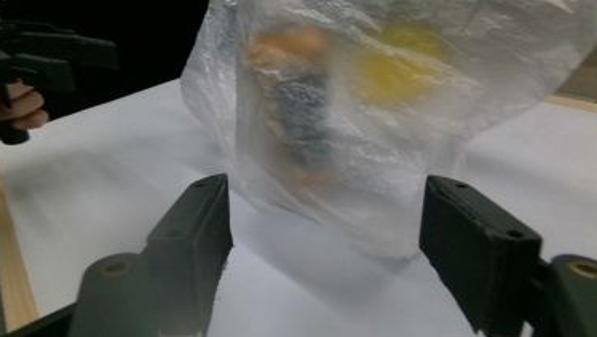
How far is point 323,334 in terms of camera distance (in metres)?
0.20

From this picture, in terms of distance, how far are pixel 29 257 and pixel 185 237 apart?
298 mm

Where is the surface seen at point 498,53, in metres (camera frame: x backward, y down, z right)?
(-0.179, -0.059, 0.103)

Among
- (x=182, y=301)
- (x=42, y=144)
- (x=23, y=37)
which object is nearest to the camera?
(x=182, y=301)

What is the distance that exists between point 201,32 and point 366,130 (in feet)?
0.75

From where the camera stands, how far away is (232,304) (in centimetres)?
22.4

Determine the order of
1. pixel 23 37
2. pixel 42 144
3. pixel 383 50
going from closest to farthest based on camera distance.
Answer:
pixel 383 50 → pixel 23 37 → pixel 42 144

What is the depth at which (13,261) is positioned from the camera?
284 mm

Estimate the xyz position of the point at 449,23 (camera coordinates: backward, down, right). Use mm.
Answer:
(-182, -75, 78)

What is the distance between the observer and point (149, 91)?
0.58 metres

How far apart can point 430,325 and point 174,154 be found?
31.2cm

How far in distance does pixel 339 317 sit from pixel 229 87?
0.730ft

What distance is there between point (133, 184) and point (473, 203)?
34.4 cm

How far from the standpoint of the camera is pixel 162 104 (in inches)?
20.59

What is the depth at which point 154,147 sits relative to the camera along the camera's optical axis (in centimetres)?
41.5

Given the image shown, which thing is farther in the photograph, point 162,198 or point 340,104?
point 162,198

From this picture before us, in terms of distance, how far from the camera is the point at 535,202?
0.27 meters

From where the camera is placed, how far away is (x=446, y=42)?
185mm

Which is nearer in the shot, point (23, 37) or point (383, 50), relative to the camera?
point (383, 50)

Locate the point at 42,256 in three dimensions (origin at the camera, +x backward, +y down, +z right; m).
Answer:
(-0.283, 0.073, -0.214)

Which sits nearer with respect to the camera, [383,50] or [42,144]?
[383,50]

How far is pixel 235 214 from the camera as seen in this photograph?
0.973ft

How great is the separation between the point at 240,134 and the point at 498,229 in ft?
0.66
